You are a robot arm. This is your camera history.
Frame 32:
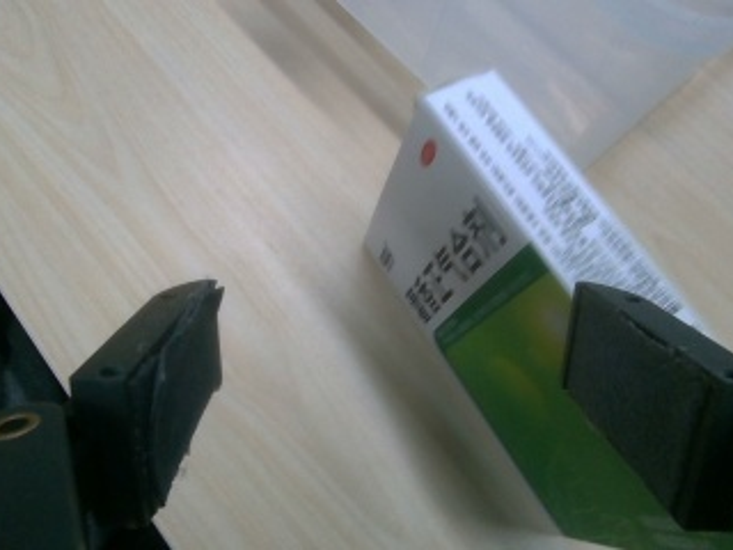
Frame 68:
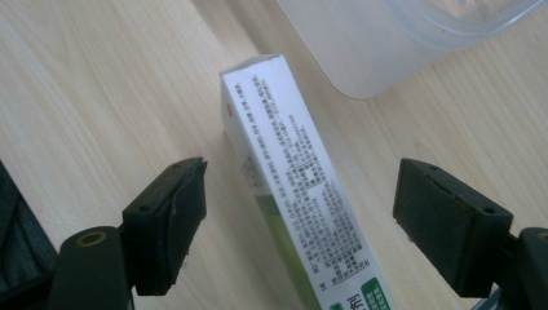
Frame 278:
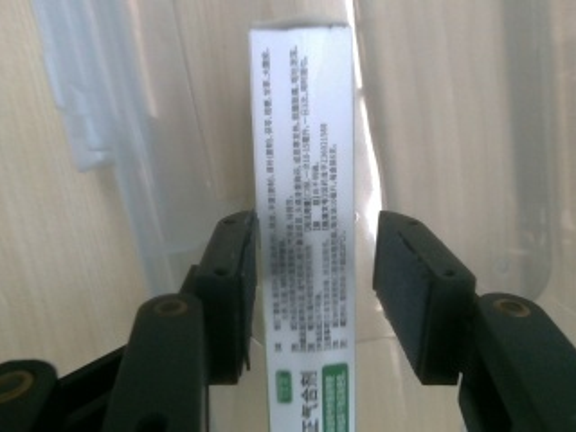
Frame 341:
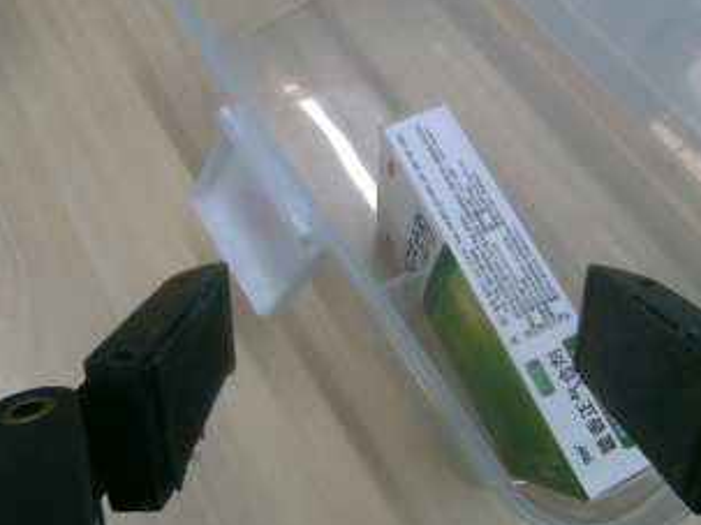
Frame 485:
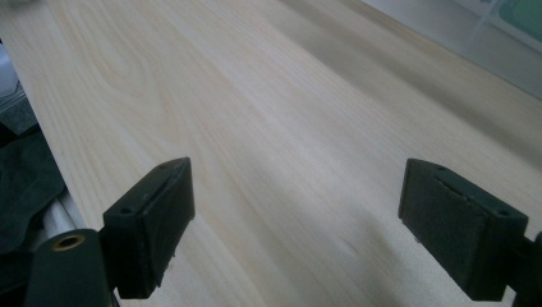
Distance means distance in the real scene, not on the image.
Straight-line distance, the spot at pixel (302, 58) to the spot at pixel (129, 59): 119 millimetres.
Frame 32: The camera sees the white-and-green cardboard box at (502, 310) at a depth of 151 millimetres.
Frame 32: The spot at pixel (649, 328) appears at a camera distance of 78 millimetres.
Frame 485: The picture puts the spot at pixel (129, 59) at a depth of 192 millimetres.
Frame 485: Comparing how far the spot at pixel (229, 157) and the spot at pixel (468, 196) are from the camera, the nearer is the spot at pixel (468, 196).
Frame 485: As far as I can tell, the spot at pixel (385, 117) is 148 millimetres from the camera.
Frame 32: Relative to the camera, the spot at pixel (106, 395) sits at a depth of 62 millimetres.
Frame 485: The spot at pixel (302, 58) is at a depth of 172 millimetres.
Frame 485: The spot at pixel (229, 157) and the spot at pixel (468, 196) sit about 108 millimetres from each other.
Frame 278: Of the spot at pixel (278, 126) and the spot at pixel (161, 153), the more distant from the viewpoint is the spot at pixel (161, 153).
